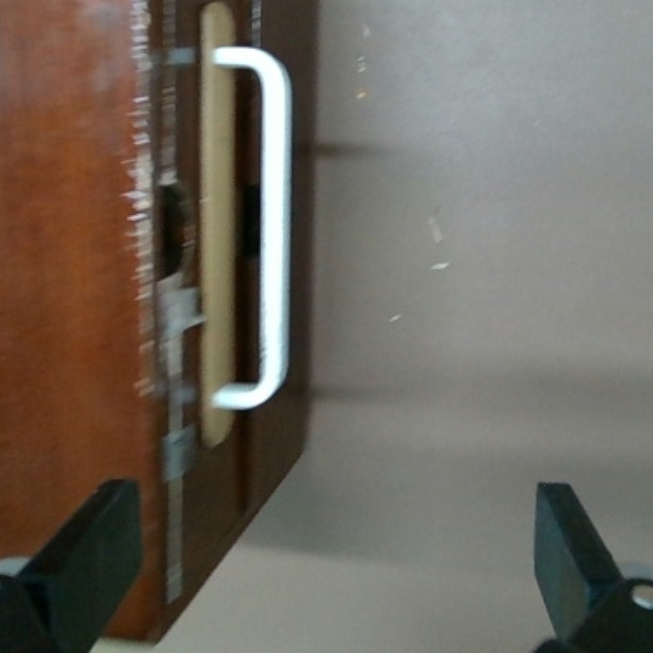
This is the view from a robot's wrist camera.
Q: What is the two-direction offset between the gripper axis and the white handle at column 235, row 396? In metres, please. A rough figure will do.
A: Left by 0.06 metres, then down by 0.02 metres
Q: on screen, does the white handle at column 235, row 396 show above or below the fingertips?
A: Above
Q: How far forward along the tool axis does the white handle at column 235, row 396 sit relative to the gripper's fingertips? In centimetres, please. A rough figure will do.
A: Approximately 15 centimetres
